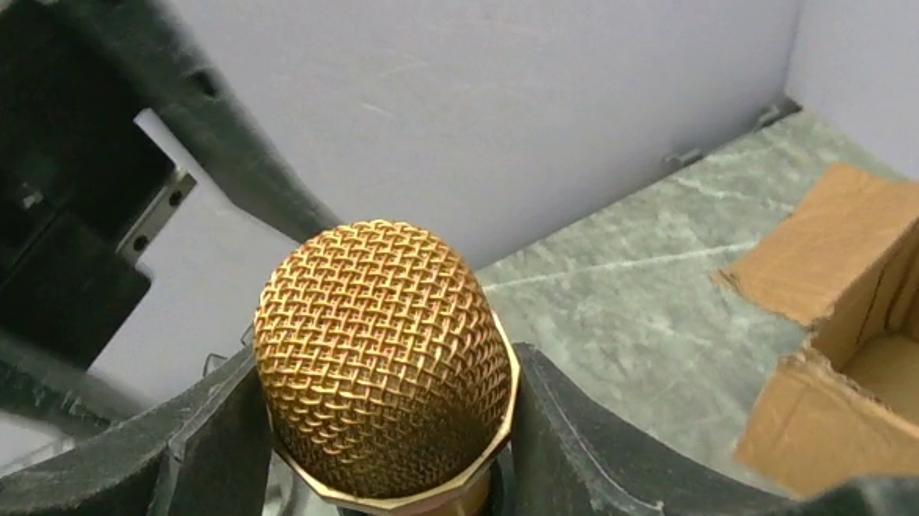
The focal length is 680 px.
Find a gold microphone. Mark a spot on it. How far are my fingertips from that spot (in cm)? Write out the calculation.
Where the fingertips would meet: at (393, 358), depth ≈ 14.9 cm
Gold microphone: at (386, 363), depth ≈ 10.9 cm
Forward = object depth - fingertip depth = 10.9 - 14.9 = -4.0 cm
Right of the fingertips ≈ 0.0 cm
Down from the fingertips ≈ -0.4 cm
Distance = √(forward² + right² + down²) = √((-4.0)² + 0.0² + (-0.4)²) = 4.0 cm
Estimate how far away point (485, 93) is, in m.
0.510
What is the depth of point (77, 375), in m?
0.182
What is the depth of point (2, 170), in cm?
16.8
